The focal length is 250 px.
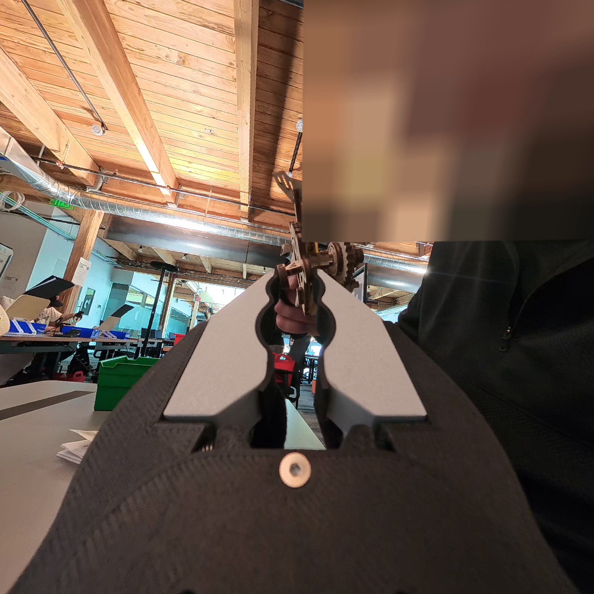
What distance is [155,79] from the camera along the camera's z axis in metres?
2.596

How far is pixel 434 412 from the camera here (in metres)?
0.063

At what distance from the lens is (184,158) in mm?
3705

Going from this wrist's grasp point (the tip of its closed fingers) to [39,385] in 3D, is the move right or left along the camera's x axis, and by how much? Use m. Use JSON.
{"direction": "left", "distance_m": 0.708}

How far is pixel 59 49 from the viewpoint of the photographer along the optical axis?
242.1 cm

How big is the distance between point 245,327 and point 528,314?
10.75 inches

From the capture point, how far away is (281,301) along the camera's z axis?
0.978 feet

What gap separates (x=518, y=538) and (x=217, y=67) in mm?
3392

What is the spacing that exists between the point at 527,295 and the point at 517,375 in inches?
2.94

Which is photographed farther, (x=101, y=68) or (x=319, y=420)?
(x=101, y=68)

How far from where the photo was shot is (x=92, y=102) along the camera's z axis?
2.952 metres

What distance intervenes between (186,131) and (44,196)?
3.216 meters

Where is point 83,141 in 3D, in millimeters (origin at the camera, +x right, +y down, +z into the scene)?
(-3071, -2243, 3588)

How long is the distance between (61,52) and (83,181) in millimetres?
1873

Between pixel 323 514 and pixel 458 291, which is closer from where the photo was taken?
pixel 323 514

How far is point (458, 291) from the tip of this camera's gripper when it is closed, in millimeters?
258

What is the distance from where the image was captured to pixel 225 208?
4581mm

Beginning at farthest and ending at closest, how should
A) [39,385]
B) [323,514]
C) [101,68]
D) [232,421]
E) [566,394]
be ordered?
1. [101,68]
2. [39,385]
3. [566,394]
4. [232,421]
5. [323,514]

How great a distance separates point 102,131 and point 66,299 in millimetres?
2511

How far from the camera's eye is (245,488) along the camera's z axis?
0.047 meters

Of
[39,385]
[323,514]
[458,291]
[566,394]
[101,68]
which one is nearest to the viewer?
[323,514]

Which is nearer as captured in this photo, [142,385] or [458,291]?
[142,385]

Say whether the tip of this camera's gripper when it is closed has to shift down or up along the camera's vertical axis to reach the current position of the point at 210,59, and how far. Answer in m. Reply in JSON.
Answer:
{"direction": "up", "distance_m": 2.235}

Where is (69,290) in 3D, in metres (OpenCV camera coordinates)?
(-3.544, -0.099, 3.887)

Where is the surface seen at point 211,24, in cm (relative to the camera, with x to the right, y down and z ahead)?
(-72.2, -229.5, 209.7)

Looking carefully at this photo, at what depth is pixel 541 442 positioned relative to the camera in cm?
19.4

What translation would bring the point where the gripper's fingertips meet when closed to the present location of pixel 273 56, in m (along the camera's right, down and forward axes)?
(-0.220, -2.185, 2.131)
